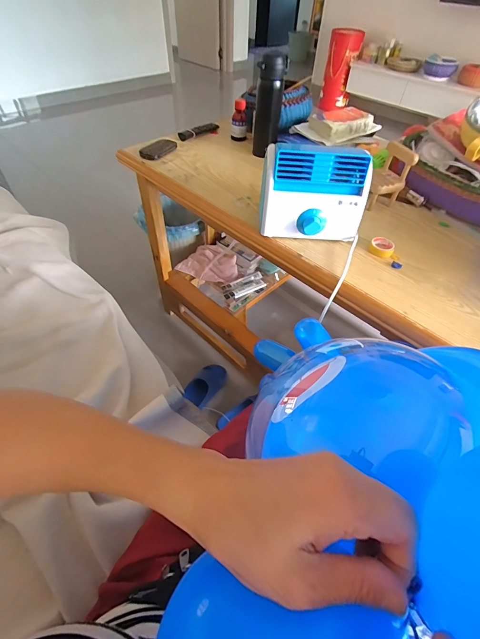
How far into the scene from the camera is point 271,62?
724mm

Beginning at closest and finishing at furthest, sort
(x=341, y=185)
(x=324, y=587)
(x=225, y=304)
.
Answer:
(x=324, y=587) → (x=341, y=185) → (x=225, y=304)

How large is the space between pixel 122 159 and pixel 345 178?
614mm

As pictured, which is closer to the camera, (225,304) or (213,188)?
(213,188)

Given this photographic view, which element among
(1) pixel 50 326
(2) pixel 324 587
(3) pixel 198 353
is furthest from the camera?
(3) pixel 198 353

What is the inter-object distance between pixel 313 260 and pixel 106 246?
4.018 feet

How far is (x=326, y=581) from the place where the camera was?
0.462 feet

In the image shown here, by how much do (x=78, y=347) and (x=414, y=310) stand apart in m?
0.628

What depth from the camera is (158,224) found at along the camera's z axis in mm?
1026

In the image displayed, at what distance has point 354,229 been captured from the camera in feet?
1.984

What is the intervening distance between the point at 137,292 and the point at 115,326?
2.707 feet

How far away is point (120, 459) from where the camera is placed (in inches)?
7.53

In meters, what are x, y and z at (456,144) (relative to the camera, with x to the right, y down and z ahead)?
(0.478, -0.387, 0.691)

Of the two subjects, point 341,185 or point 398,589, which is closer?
point 398,589

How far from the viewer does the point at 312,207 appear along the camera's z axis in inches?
22.86

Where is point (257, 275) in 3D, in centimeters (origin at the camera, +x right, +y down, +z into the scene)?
(6.5, -16.2, 116.7)

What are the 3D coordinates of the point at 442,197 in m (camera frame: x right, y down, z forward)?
(0.441, -0.266, 0.682)

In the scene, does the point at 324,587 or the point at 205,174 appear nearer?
the point at 324,587

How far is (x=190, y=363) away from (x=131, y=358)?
32.34 inches

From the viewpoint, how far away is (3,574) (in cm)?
42.9

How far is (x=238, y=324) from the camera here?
102.7 cm

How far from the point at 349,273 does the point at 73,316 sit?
1.889ft

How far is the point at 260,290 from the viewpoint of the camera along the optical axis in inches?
44.31
